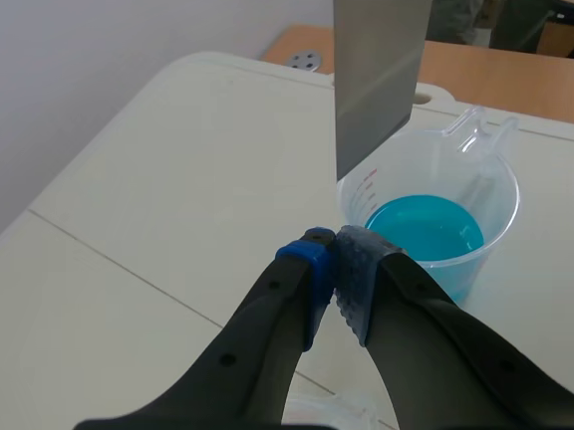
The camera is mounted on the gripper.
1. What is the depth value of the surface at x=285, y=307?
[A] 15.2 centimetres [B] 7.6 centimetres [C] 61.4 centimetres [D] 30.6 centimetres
B
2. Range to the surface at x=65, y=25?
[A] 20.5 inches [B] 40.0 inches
A
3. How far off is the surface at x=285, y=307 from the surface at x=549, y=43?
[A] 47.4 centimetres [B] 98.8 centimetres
B
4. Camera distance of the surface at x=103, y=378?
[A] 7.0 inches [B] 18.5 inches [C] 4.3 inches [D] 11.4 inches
D
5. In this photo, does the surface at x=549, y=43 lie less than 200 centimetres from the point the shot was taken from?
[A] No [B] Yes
B
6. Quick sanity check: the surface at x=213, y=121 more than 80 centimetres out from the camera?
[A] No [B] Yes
A
